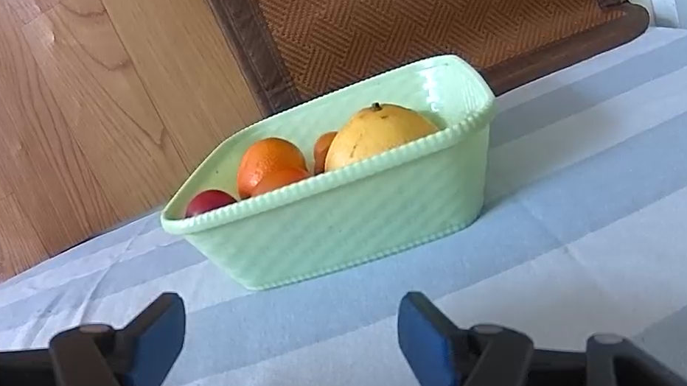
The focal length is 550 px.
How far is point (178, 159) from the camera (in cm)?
52.2
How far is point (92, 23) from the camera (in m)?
0.476
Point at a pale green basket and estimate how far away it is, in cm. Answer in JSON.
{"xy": [393, 201], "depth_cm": 23.2}
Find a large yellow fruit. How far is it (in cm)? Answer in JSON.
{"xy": [381, 128], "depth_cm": 24.4}
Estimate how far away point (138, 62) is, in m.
0.490
